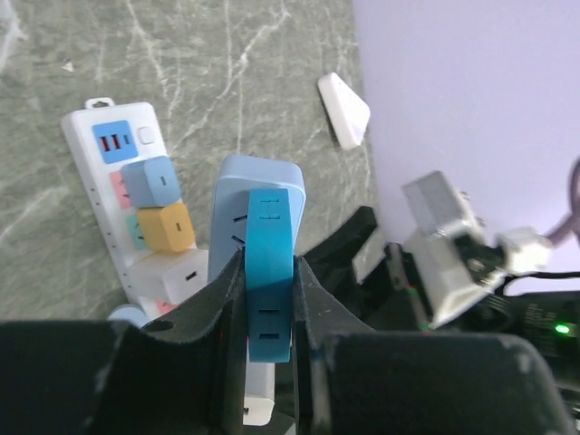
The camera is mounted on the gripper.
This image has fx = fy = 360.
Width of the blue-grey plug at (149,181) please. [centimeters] 4.6 cm
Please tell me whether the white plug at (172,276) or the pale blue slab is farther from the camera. The white plug
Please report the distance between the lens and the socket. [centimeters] 30.1 cm
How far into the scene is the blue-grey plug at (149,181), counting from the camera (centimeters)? 29.7 cm
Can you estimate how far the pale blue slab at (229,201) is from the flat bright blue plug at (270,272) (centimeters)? 4.9 cm
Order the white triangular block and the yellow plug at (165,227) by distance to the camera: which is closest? The yellow plug
